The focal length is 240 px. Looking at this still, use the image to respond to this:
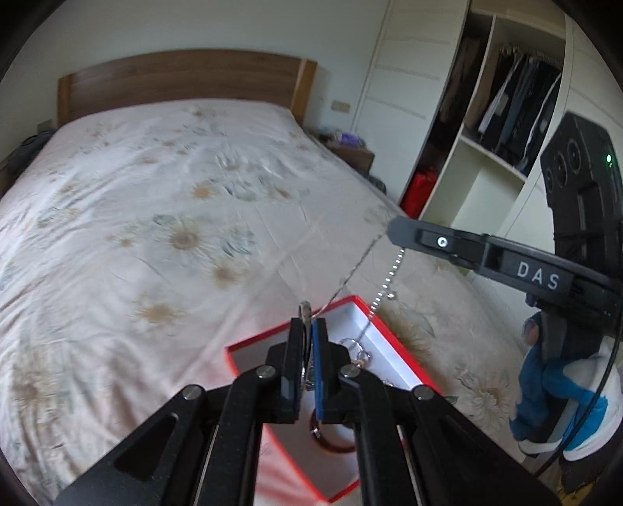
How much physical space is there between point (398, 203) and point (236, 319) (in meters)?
1.523

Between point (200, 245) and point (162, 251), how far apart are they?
2.80 inches

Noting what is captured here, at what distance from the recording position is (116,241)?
338mm

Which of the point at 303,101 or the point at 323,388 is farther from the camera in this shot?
the point at 303,101

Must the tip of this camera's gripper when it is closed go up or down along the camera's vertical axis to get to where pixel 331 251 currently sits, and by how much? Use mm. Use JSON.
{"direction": "up", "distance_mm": 56}

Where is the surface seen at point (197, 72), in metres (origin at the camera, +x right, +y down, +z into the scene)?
(-0.695, -1.189, 1.025)

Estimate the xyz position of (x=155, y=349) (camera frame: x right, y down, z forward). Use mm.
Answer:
(-196, 111, 246)

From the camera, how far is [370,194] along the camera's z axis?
0.712 meters

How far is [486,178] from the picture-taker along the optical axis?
131.0 centimetres

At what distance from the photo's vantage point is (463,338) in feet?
1.184

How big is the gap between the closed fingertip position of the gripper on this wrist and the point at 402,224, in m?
0.085

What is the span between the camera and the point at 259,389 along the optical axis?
0.235 feet

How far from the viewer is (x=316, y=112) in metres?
1.617

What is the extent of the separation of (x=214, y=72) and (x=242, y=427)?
1.710m

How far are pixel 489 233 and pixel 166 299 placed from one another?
188.8cm

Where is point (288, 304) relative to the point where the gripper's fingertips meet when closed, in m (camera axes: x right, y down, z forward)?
(-0.029, 0.027, 0.218)

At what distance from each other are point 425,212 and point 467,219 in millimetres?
453

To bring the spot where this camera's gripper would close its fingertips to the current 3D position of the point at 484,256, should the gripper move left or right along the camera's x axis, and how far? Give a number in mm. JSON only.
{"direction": "right", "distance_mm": 67}

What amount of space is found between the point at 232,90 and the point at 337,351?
168.4 cm

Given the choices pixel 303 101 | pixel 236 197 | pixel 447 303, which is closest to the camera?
pixel 447 303

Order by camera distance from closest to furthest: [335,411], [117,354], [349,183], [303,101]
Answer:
[335,411], [117,354], [349,183], [303,101]

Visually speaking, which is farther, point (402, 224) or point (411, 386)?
point (411, 386)

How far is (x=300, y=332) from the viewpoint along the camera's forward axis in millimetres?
108

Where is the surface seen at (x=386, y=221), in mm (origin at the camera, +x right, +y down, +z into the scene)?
(201, -107, 590)

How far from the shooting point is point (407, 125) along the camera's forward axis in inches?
51.81

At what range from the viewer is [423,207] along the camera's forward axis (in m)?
1.520
